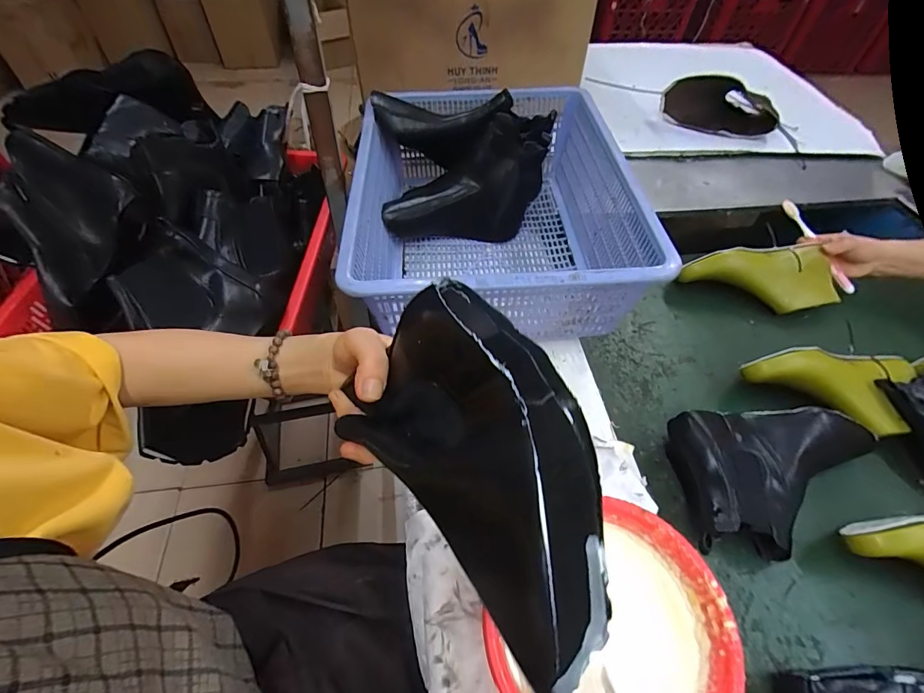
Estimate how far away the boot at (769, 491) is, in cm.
48.8
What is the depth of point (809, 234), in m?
0.71
